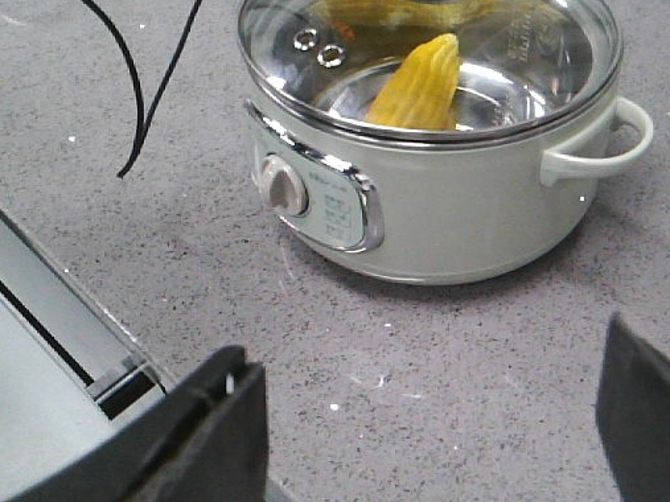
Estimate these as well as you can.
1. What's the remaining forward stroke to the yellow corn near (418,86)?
35 cm
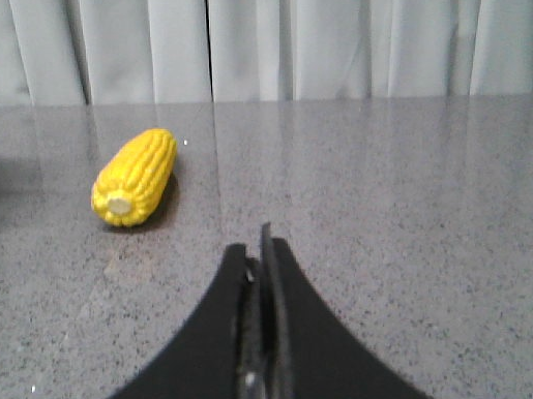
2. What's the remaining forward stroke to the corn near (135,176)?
25 cm
